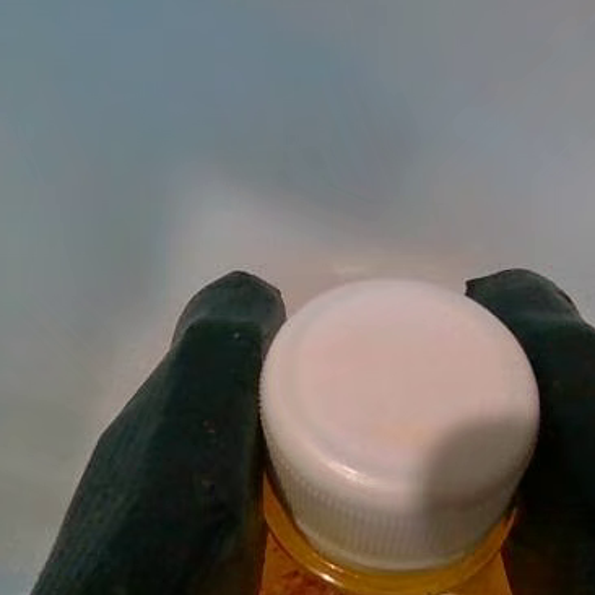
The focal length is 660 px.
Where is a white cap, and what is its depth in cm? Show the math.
Pixel: (400, 400)
Endpoints: (399, 280), (399, 569)
Size in pixels = 569 - 280 = 289 px
Physical size ≈ 3.0 cm
Distance from the camera = focal length * physical size / size in pixels = 660 * 3.0 / 289 = 6.9 cm
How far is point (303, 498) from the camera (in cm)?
6.2
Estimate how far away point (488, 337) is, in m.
0.07
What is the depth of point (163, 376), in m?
0.07
